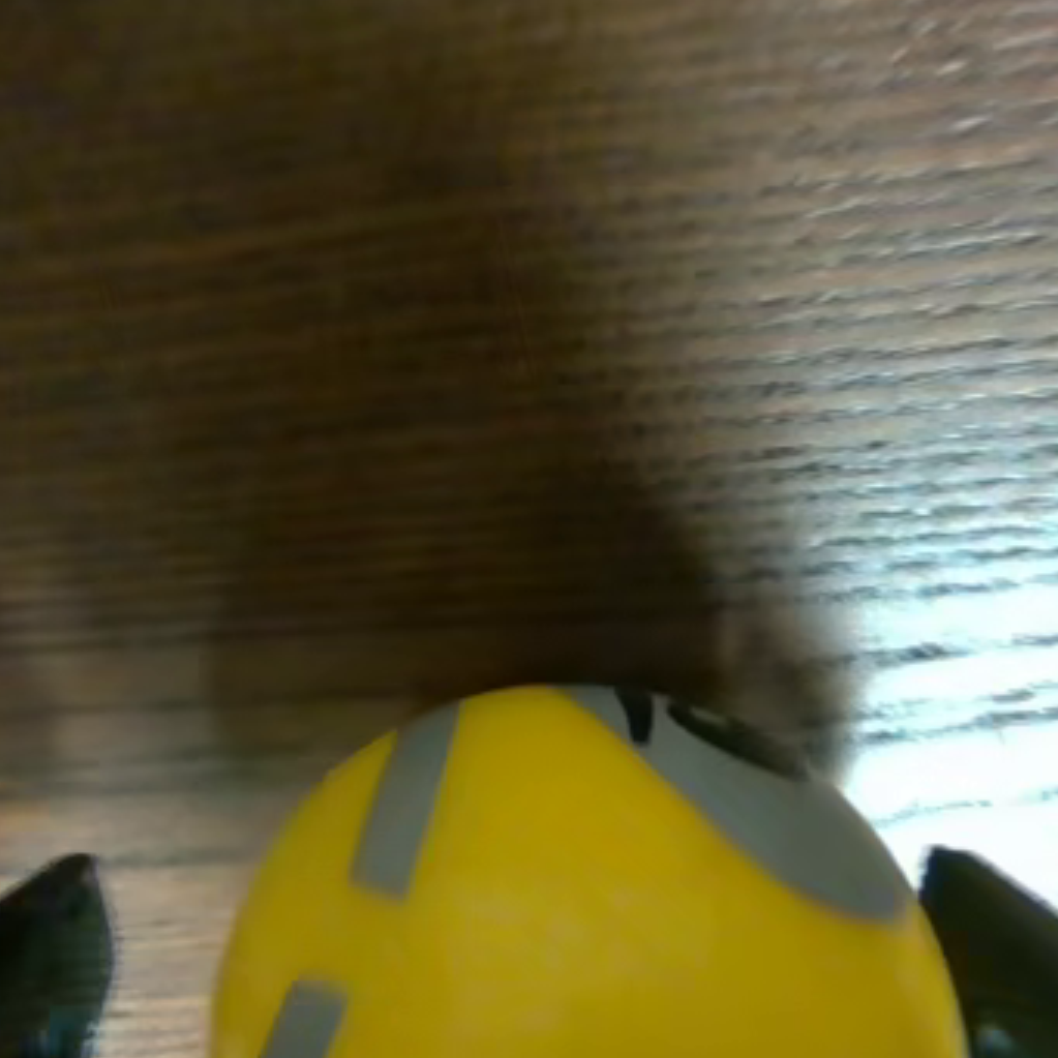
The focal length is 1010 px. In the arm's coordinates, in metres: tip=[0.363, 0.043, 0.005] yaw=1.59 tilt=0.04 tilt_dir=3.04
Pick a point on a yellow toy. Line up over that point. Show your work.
Yellow toy: pixel (575, 913)
Going straight down, the gripper lands at: (485, 814)
Offset right in the image ≈ 0.005 m
Offset up in the image ≈ 0.023 m (measured in the arm's xy plane; from this camera angle, the point appears below the landing spot)
Image right, in the arm's axes = (cos(yaw), sin(yaw)) = (cos(1.59), sin(1.59)) = (-0.019, 1.000)
Image up, in the arm's axes = (-sin(yaw), cos(yaw)) = (-1.000, -0.019)
Move = offset right · image right + offset up · image up = 0.005 · (-0.019, 1.000) + 0.023 · (-1.000, -0.019) = (-0.023, 0.005) m
Target = tip + move = (0.363, 0.043) + (-0.023, 0.005) = (0.340, 0.048) m
Distance to move = √((-0.023)² + 0.005²) = 0.024 m
Lined up already (within 0.02 m)? 0.024 ≥ 0.02, so no
